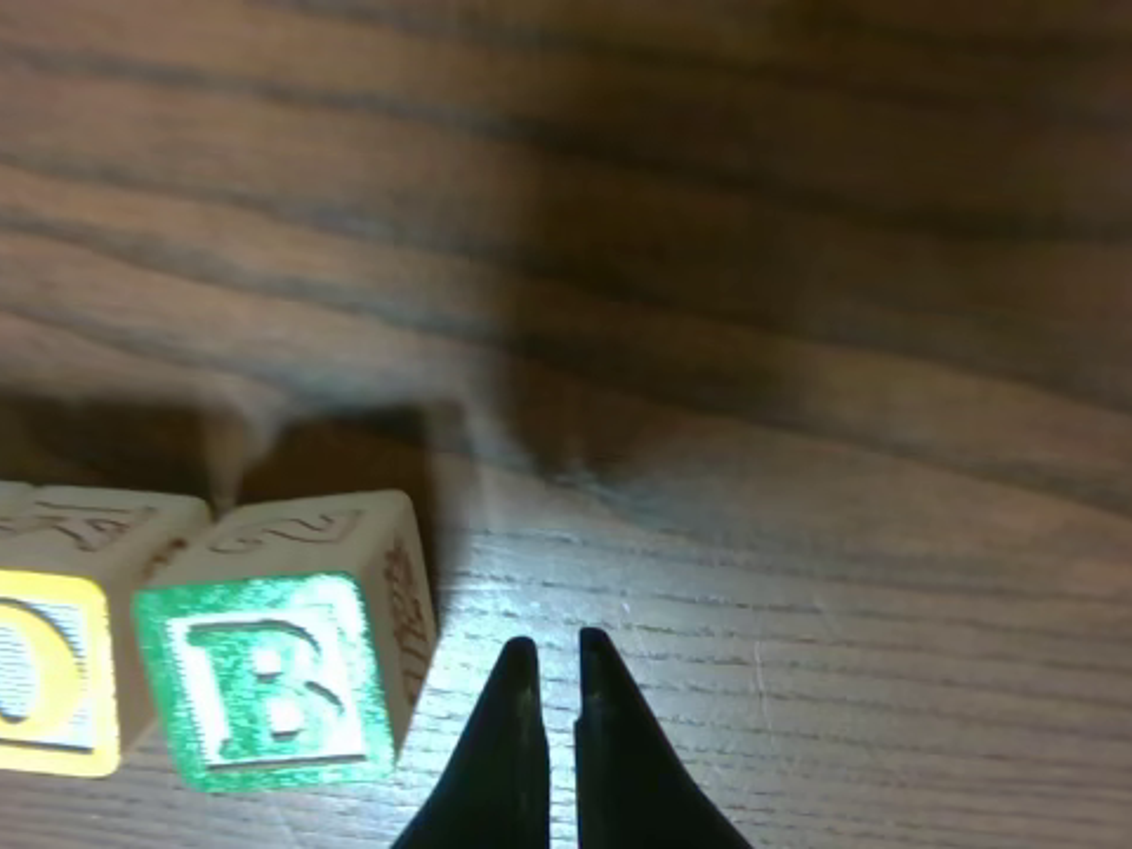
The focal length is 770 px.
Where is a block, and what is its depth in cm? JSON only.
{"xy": [8, 600], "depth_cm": 9.7}
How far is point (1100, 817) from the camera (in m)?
0.128
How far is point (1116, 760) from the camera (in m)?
0.125
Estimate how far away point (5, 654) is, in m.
0.098
